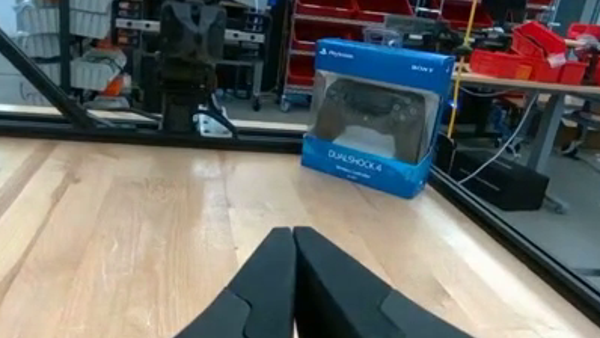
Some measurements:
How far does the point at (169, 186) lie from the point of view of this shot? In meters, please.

0.585m

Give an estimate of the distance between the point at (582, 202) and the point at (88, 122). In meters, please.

3.116m

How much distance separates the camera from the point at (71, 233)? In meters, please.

0.448m

